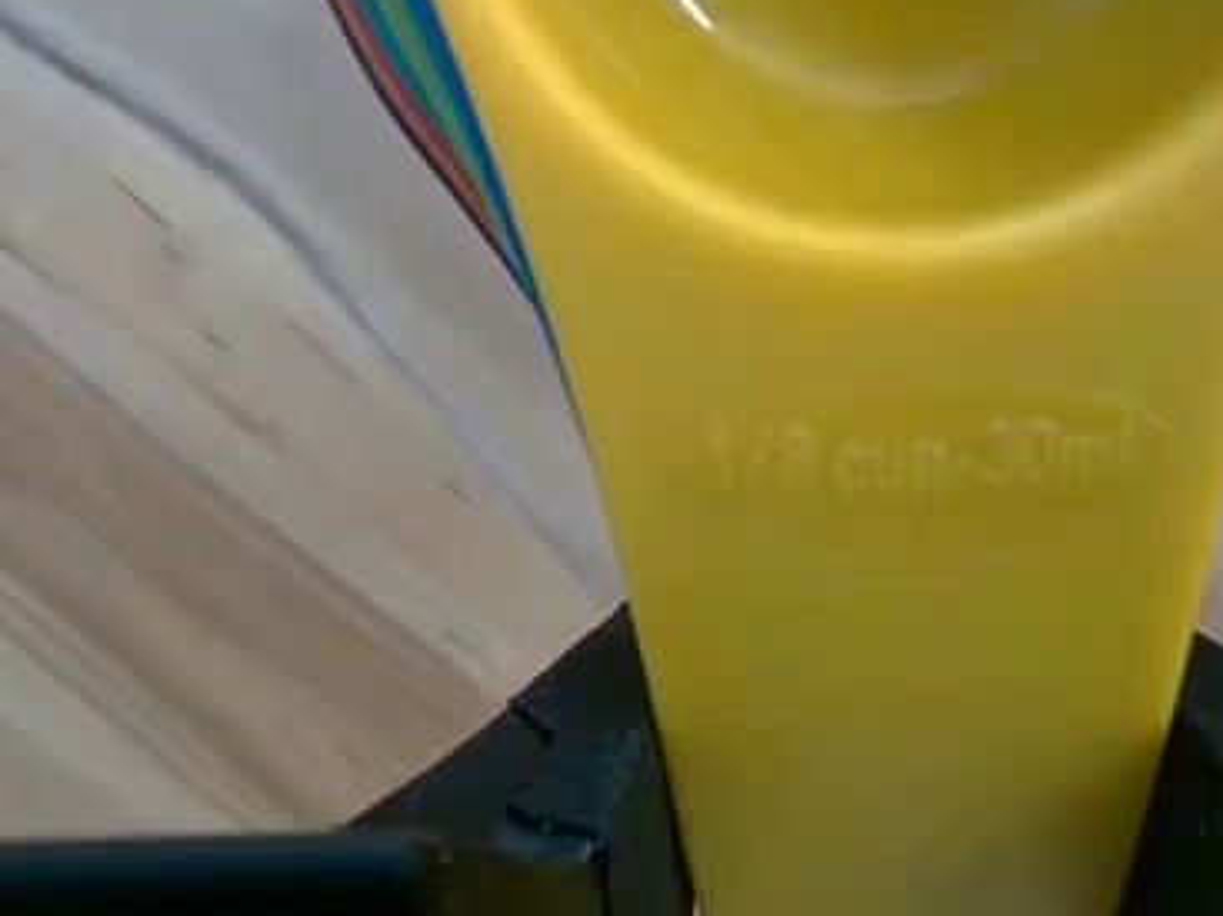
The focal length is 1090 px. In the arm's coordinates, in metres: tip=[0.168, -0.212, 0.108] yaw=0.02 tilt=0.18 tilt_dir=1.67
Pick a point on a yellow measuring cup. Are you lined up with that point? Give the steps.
Yellow measuring cup: pixel (898, 124)
Spot straight below the gripper: (869, 609)
Gap right in the image ≈ -0.002 m
Gap up in the image ≈ 0.044 m
Image right, in the arm's axes = (cos(yaw), sin(yaw)) = (cos(0.02), sin(0.02)) = (1.000, 0.020)
Image up, in the arm's axes = (-sin(yaw), cos(yaw)) = (-0.020, 1.000)
Move = gap right × image right + gap up × image up = -0.002 × (1.000, 0.020) + 0.044 × (-0.020, 1.000) = (-0.003, 0.044) m
New position = tip + move = (0.168, -0.212) + (-0.003, 0.044) = (0.165, -0.168) m
Distance to move = √((-0.003)² + 0.044²) = 0.044 m
Lined up (within 0.02 m)? 0.044 ≥ 0.02, so no
